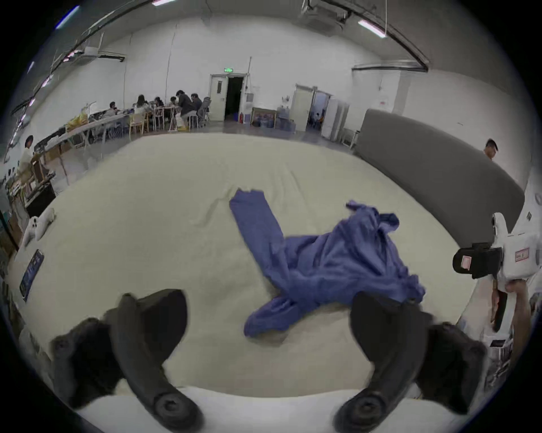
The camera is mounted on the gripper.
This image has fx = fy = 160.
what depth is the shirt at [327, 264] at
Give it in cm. Roughly 27.4 cm.
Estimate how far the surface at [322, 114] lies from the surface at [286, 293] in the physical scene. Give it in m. Roughly 8.516 m.
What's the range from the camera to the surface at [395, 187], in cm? Roughly 84.7 cm.
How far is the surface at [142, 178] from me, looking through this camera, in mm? Roughly 435 mm.
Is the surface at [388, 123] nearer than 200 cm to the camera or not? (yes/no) Yes.
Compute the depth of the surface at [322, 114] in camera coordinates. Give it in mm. Roughly 6519 mm.
